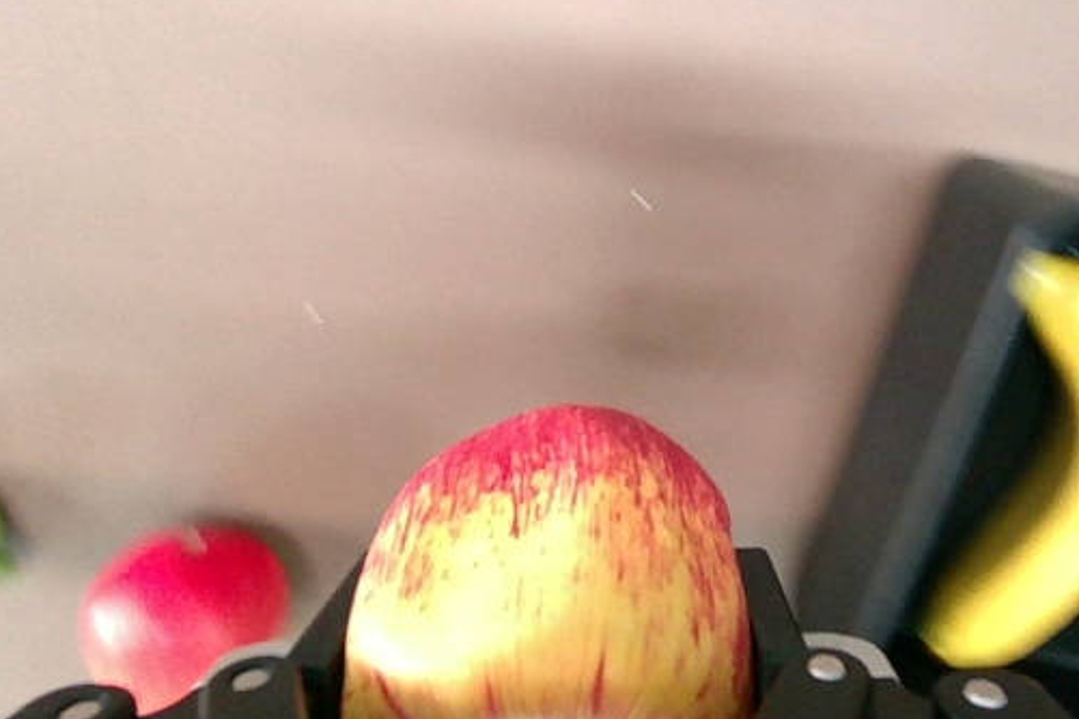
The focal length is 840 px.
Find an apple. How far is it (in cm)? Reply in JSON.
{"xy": [552, 623], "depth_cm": 10.7}
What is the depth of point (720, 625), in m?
0.115
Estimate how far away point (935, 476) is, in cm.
27.0
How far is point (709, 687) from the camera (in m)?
0.111
